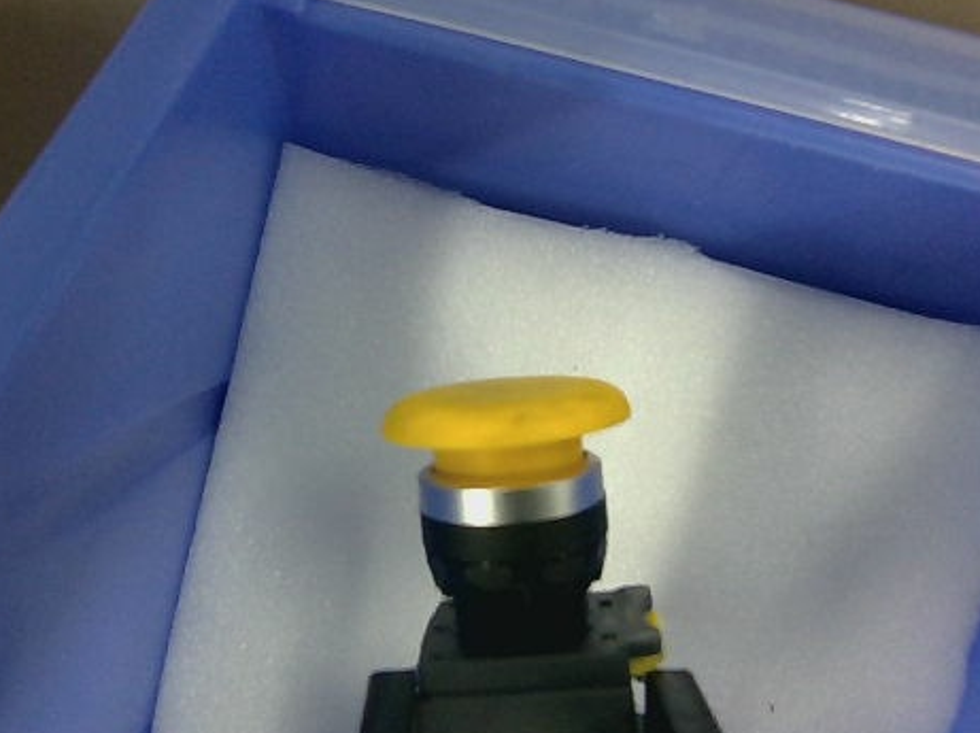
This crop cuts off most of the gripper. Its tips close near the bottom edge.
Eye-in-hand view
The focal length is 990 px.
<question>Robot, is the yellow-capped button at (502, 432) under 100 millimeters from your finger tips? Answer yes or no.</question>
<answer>Yes.</answer>
